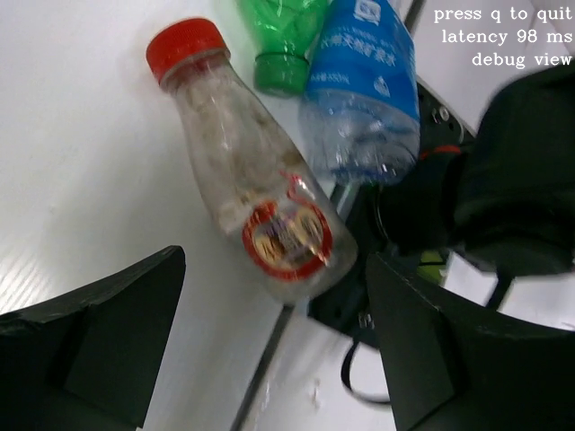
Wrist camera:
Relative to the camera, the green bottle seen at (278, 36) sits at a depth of 19.8 cm.
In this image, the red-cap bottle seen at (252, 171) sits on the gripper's left.
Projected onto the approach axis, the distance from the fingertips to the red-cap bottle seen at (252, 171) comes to 4.5 cm.
